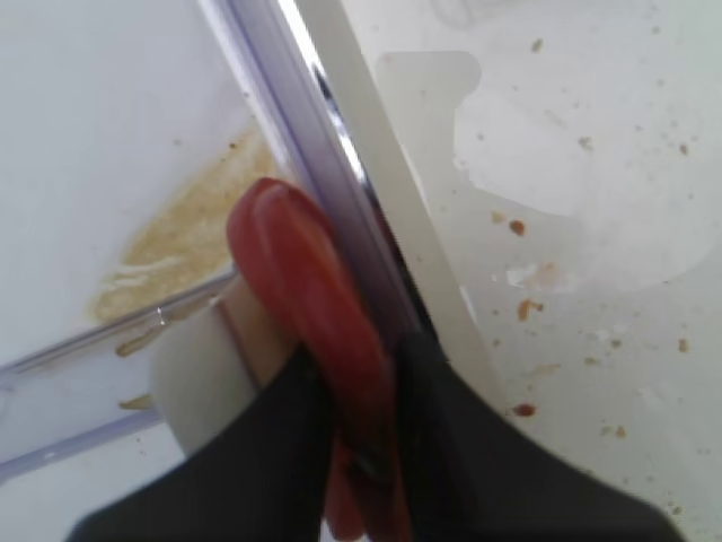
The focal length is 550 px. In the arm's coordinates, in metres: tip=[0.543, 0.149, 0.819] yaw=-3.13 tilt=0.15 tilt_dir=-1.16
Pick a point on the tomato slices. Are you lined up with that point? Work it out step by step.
Tomato slices: pixel (309, 329)
Going straight down, the gripper lands at: (366, 372)
Offset right in the image ≈ -0.010 m
Offset up in the image ≈ 0.015 m
Image right, in the arm's axes = (cos(yaw), sin(yaw)) = (cos(-3.13), sin(-3.13)) = (-1.000, -0.012)
Image up, in the arm's axes = (-sin(yaw), cos(yaw)) = (0.012, -1.000)
Move = offset right × image right + offset up × image up = -0.010 × (-1.000, -0.012) + 0.015 × (0.012, -1.000) = (0.010, -0.015) m
Goal = tip + move = (0.543, 0.149) + (0.010, -0.015) = (0.553, 0.134) m
Length of the move = √(0.010² + (-0.015)²) = 0.018 m
Lined up (within 0.02 m)? 0.018 < 0.02, so yes
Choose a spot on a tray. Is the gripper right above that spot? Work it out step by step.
Tray: pixel (372, 215)
Going straight down, the gripper lands at: (366, 372)
Offset right in the image ≈ 0.000 m
Offset up in the image ≈ 0.028 m
Image right, in the arm's axes = (cos(yaw), sin(yaw)) = (cos(-3.13), sin(-3.13)) = (-1.000, -0.012)
Image up, in the arm's axes = (-sin(yaw), cos(yaw)) = (0.012, -1.000)
Move = offset right × image right + offset up × image up = 0.000 × (-1.000, -0.012) + 0.028 × (0.012, -1.000) = (0.000, -0.028) m
Goal = tip + move = (0.543, 0.149) + (0.000, -0.028) = (0.543, 0.121) m
Length of the move = √(0.000² + (-0.028)²) = 0.028 m
Lined up (within 0.02 m)? 0.028 ≥ 0.02, so no
